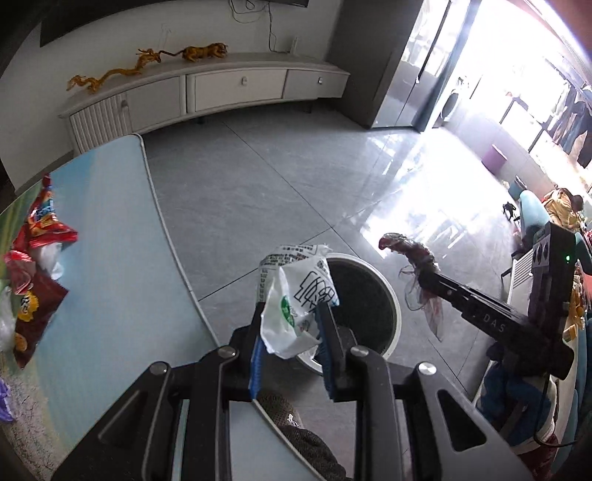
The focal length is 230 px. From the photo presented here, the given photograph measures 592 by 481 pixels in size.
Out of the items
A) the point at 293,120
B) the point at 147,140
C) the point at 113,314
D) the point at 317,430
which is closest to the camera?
the point at 113,314

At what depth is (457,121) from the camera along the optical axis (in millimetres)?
2416

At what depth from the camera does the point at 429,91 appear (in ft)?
4.847

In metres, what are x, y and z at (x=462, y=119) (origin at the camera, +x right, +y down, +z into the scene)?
(2.613, -2.000, 2.330)

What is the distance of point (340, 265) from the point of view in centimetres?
47.0

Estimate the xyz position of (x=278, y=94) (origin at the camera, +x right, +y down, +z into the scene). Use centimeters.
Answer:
(-9.1, -95.4, 116.4)

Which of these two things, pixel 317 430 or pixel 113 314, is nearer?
pixel 113 314

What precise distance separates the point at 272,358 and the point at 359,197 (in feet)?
2.599

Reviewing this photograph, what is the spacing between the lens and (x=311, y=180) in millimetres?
1004

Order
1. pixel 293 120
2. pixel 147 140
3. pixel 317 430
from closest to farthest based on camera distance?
pixel 317 430 < pixel 147 140 < pixel 293 120

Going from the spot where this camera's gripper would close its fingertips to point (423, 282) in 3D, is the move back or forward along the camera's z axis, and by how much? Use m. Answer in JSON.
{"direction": "forward", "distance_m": 0.061}

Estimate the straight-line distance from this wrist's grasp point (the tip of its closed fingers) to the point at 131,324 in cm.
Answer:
13.2

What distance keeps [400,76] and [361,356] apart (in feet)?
5.948

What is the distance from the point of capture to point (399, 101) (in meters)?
1.389

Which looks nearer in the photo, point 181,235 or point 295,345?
point 295,345

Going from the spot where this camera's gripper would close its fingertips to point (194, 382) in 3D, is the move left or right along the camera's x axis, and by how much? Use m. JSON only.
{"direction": "left", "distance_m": 0.032}

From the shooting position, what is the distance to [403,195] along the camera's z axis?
1.127 meters

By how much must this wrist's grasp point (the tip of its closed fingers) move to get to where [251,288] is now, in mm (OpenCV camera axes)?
(-124, 83, 535)

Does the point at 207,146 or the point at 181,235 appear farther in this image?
the point at 207,146

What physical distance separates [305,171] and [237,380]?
105.6cm

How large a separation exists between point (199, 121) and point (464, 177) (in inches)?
89.79

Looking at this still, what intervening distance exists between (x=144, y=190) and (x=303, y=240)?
0.630m

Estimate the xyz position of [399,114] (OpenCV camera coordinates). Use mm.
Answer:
(917, -1157, 1541)

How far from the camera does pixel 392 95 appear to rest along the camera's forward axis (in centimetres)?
127.3

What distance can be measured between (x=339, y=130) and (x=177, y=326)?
1.571m

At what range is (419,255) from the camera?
19.8 cm

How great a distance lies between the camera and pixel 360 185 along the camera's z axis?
107.3 cm
